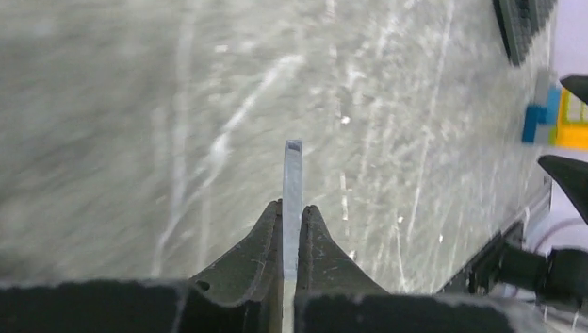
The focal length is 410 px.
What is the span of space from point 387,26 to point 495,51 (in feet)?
0.821

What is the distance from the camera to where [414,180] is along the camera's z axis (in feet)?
1.400

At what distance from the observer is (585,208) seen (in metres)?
0.318

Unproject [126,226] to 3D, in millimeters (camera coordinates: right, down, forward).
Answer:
(-90, 33, 225)

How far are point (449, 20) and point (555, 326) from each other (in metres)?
0.623

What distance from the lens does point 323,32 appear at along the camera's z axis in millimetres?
302

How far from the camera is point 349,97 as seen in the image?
334mm

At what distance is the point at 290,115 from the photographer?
293mm

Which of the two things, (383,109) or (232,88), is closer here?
(232,88)

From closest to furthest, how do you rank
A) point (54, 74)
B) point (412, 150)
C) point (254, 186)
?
point (54, 74) < point (254, 186) < point (412, 150)

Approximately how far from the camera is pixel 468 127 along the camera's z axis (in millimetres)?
501

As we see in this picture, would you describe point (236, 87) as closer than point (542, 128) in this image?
Yes

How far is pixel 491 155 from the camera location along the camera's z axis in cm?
56.6

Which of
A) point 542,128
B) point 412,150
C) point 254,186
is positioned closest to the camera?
point 254,186

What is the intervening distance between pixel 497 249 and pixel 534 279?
6.5 cm

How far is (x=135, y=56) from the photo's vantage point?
21.3 centimetres

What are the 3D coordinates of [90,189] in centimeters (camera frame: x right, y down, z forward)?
(-10.2, 1.1, 20.9)

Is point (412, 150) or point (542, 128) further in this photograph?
point (542, 128)

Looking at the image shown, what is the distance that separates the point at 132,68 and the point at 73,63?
2.8 centimetres

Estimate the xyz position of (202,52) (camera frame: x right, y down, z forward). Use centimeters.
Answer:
(-5.3, -6.6, 23.8)

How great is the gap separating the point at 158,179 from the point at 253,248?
0.150 meters

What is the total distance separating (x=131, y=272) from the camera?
23.0 centimetres

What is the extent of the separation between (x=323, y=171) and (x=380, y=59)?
0.115 metres
